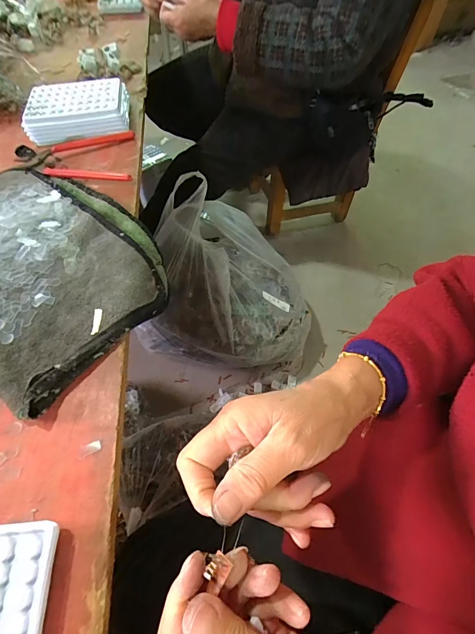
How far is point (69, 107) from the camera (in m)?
0.440
